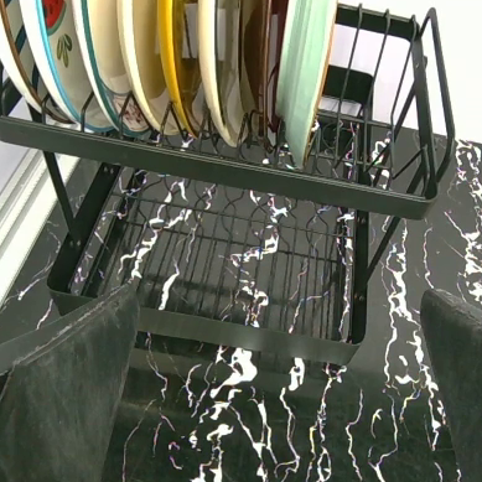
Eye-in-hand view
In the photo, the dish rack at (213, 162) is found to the left of the gripper.
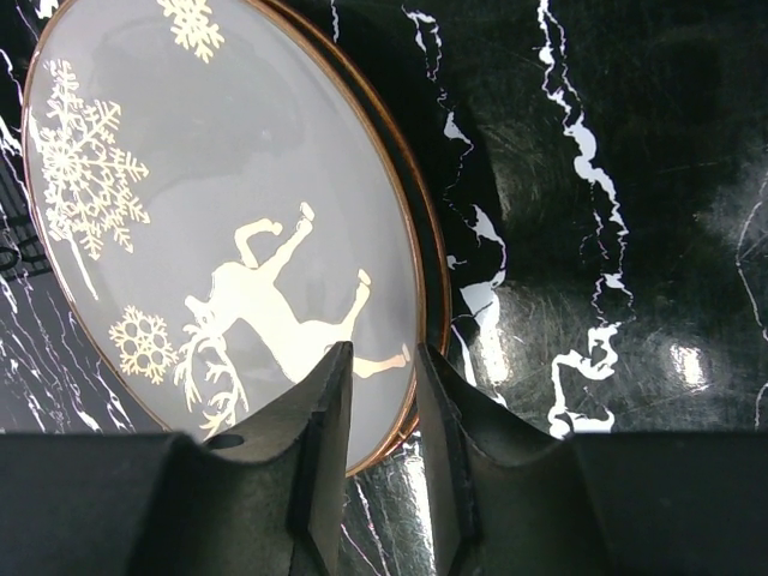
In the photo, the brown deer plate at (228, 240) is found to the left of the gripper.
